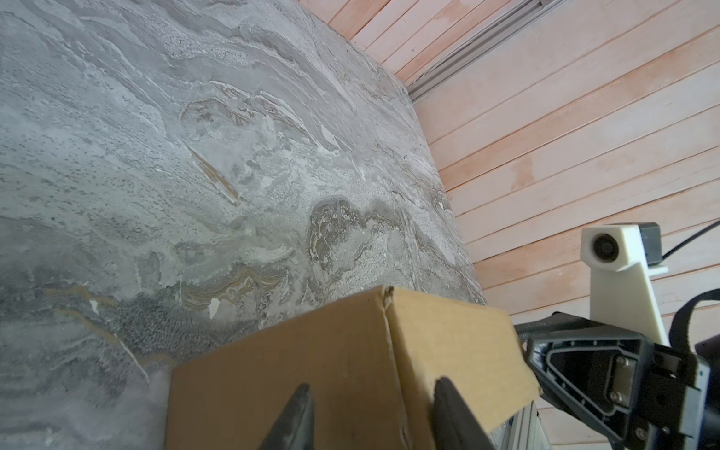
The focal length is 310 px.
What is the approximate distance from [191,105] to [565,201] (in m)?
0.708

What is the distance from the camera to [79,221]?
0.171 metres

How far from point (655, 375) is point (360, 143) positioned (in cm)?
38.4

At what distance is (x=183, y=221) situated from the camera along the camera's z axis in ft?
0.702

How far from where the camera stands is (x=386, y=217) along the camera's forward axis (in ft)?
1.454

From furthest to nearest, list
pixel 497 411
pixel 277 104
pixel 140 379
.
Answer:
pixel 277 104 → pixel 140 379 → pixel 497 411

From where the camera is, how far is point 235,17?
12.88 inches

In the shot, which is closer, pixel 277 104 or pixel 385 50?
pixel 277 104

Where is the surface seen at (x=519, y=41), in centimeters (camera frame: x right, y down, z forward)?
(35.6, -38.5, 66.8)

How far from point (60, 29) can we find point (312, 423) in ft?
0.844

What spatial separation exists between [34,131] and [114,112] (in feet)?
0.139

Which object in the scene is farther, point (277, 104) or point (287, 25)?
point (287, 25)

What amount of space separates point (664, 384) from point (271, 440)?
9.70 inches

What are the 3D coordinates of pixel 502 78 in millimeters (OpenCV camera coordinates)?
(330, -317, 693)

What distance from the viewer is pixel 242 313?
22.5cm

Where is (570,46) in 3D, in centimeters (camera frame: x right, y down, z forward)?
(44.1, -35.1, 62.1)

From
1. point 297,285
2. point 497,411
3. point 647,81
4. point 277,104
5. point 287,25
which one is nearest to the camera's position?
point 497,411

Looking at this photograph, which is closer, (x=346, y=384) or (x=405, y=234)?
(x=346, y=384)

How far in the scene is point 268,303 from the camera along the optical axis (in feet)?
0.801

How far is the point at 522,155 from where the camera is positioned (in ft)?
2.256

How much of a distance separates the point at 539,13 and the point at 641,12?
17.8cm

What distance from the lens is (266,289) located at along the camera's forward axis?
0.246 meters

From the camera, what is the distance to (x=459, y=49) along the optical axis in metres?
0.712
